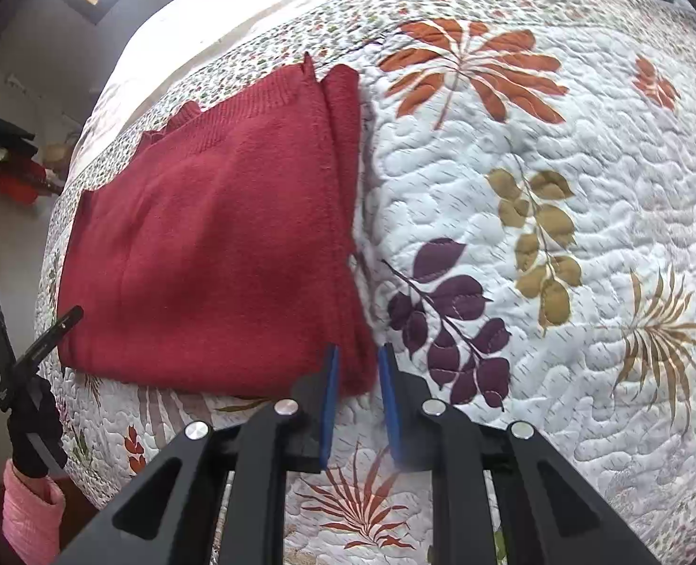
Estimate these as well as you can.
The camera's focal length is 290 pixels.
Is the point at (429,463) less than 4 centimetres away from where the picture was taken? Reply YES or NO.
NO
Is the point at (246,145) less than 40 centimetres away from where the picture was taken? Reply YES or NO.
YES
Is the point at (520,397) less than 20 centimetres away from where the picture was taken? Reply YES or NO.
YES
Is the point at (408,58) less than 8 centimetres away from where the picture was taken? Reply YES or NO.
NO
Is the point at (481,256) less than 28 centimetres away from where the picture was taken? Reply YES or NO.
YES
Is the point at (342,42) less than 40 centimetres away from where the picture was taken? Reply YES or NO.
YES
